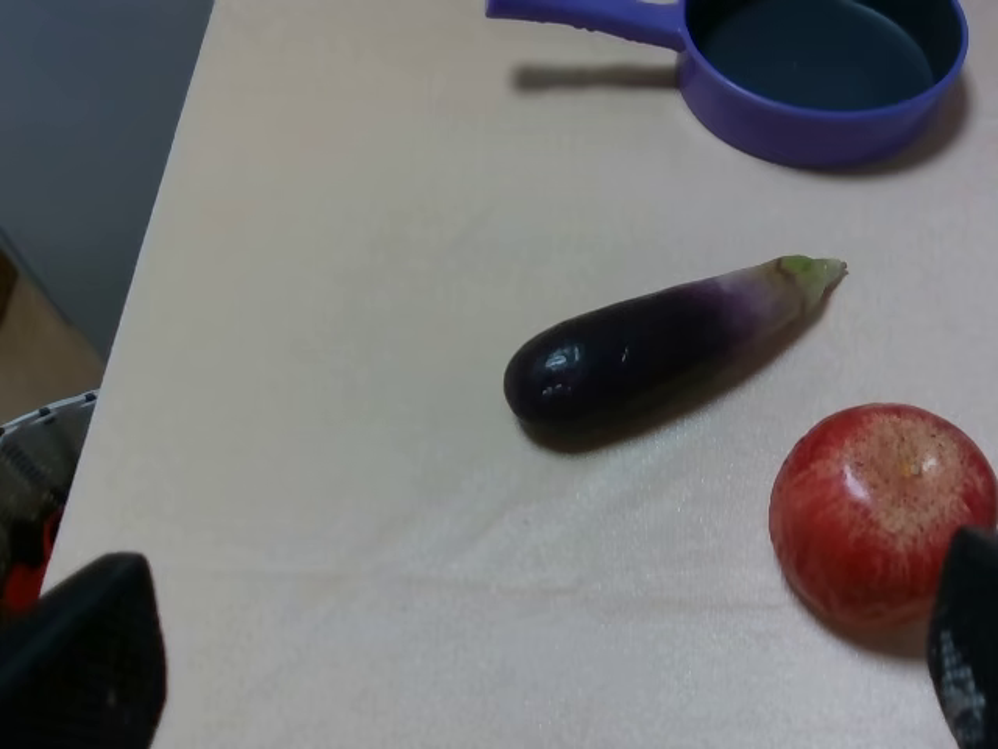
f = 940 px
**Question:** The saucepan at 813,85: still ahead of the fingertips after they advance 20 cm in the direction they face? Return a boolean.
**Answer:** true

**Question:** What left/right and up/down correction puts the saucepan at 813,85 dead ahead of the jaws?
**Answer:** right 15.6 cm, up 2.3 cm

